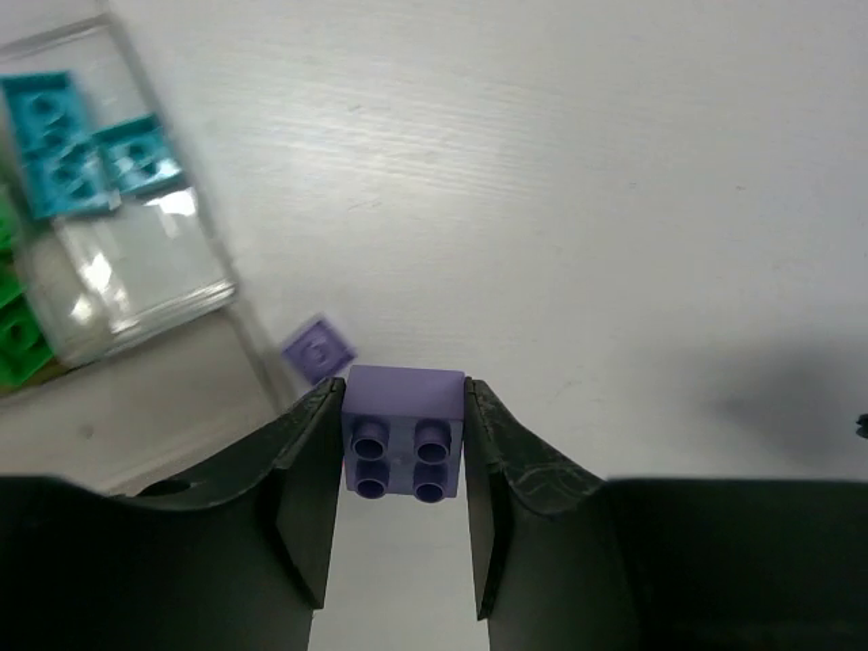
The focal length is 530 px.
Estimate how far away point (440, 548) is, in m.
0.356
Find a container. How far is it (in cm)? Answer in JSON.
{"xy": [136, 277], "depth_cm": 29.1}
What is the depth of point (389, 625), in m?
0.359
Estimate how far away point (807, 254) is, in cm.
37.5
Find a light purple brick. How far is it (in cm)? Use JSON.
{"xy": [403, 441], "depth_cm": 14.0}
